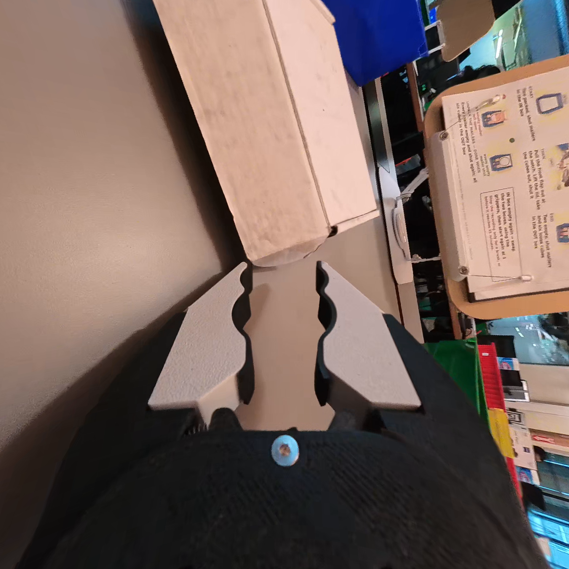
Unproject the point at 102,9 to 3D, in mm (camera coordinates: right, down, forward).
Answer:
(-82, -124, 108)

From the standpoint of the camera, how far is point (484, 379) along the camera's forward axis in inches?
57.04

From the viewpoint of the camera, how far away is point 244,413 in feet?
0.457

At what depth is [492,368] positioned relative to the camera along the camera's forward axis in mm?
1450

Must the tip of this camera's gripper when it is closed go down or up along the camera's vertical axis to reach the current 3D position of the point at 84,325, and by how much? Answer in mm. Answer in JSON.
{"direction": "down", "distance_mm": 30}

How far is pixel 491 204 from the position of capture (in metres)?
0.335

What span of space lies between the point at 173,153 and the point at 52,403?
12.0cm

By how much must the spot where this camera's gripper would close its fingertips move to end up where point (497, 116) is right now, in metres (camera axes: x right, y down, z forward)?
(0.298, -0.220, 0.181)

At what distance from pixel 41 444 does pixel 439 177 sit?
0.452 meters

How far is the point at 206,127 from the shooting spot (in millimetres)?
119

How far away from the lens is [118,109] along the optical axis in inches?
4.24

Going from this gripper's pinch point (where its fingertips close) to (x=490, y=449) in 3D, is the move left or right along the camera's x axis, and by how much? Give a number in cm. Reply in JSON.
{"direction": "right", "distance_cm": 4.6}

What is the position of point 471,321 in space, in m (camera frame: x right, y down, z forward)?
(1.202, 0.237, 1.536)

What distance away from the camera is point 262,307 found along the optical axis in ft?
0.534

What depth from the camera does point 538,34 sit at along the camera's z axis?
14.923 ft

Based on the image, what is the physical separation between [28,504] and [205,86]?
0.173 meters

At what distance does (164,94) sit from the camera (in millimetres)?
126

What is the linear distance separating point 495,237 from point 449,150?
0.139 m

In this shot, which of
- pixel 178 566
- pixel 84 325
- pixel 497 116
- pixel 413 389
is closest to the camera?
pixel 178 566

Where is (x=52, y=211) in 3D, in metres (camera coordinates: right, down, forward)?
(-0.083, -0.026, 0.086)

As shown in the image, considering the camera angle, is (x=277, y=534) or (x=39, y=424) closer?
(x=277, y=534)

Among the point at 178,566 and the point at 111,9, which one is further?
the point at 111,9

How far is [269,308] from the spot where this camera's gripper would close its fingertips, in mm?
37

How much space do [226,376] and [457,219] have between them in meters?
0.385

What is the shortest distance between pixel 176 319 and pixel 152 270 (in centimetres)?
3.5

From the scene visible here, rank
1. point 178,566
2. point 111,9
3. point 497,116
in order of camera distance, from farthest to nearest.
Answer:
point 497,116
point 111,9
point 178,566

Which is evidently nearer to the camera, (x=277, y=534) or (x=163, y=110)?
(x=277, y=534)
